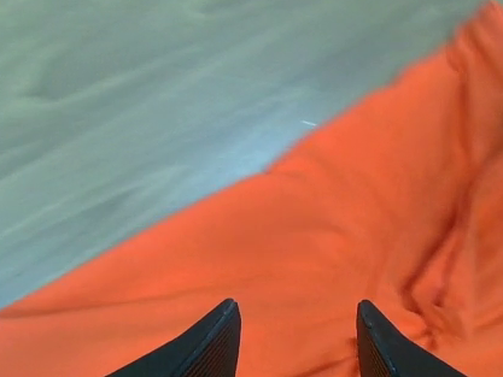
(1) Sighting down the gripper, is the orange cloth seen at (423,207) within 5.1 centimetres of that line?
a) No
b) Yes
Solution: a
(2) From the camera, how far is the orange cloth?
a) 31.7 centimetres
b) 8.2 centimetres
c) 16.1 centimetres
d) 62.5 centimetres
Solution: a
